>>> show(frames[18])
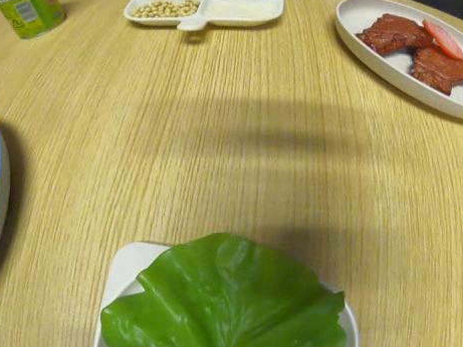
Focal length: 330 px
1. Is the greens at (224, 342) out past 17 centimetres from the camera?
No.
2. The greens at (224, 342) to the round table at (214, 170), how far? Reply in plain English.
The segment joining the greens at (224, 342) and the round table at (214, 170) has a length of 11.7 centimetres.
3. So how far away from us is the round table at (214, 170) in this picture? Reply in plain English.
In this image, the depth of the round table at (214, 170) is roughly 20.6 centimetres.
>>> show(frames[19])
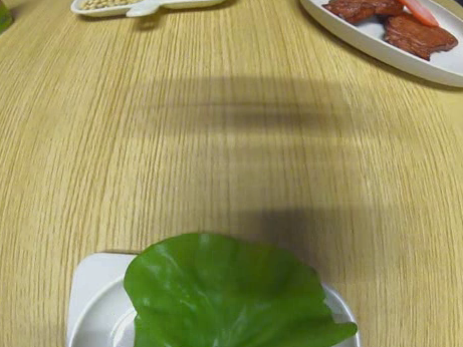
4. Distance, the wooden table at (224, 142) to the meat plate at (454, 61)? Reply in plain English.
Going straight from the wooden table at (224, 142) to the meat plate at (454, 61) covers 24.2 centimetres.
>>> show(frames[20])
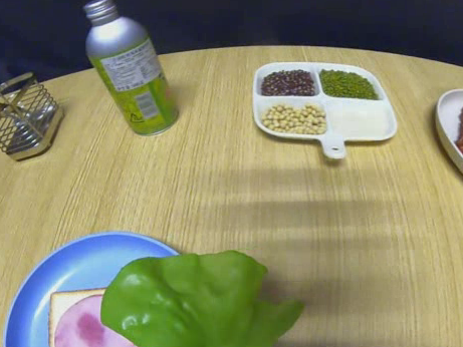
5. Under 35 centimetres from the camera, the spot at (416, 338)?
Yes.
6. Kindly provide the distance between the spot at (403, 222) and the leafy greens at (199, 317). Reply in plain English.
The Euclidean distance from the spot at (403, 222) to the leafy greens at (199, 317) measures 22.4 centimetres.
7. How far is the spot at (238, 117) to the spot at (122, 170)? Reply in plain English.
A string stretched from the spot at (238, 117) to the spot at (122, 170) would measure 15.2 centimetres.
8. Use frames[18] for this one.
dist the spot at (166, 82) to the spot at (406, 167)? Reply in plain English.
Taking depth into account, the spot at (166, 82) and the spot at (406, 167) are 19.1 centimetres apart.
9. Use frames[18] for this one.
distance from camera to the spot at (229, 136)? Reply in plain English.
From the look of it, the spot at (229, 136) is 22.0 centimetres from the camera.
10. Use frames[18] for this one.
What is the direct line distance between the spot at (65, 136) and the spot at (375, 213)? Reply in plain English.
Measured in 3D, the distance from the spot at (65, 136) to the spot at (375, 213) is 22.4 centimetres.
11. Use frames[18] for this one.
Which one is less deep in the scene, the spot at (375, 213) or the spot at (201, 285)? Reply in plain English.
For the spot at (375, 213) versus the spot at (201, 285), closer to the camera is the spot at (201, 285).
